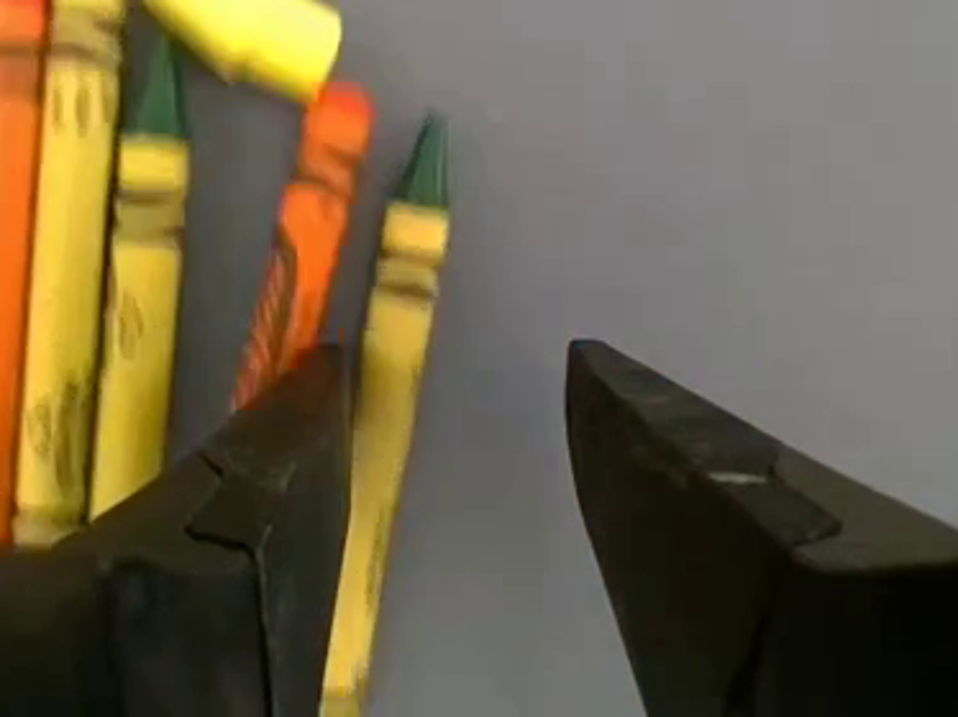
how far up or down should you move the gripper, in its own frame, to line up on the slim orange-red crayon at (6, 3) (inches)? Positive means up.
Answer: 1.9
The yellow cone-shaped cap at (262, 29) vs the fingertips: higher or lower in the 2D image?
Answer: higher
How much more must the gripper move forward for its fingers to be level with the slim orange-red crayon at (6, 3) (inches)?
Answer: 0.2
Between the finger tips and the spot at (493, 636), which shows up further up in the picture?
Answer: the finger tips
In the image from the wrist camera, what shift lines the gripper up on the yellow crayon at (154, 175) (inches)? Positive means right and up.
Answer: [-1.5, 1.1]
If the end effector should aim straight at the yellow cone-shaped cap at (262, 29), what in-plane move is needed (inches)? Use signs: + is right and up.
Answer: [-1.0, 1.8]
